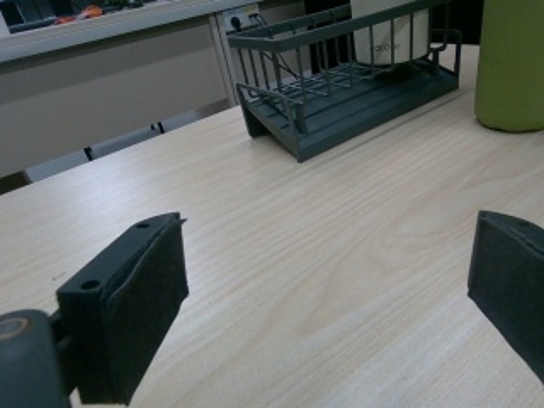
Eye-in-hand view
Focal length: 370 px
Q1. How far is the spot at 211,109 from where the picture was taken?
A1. 192.6 centimetres

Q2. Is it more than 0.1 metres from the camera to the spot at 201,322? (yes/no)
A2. yes

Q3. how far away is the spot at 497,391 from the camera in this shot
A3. 13.5 centimetres

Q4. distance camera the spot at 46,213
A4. 34.5 centimetres

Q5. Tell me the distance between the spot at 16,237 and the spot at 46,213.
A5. 3.3 centimetres

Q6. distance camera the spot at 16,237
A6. 32.0 centimetres

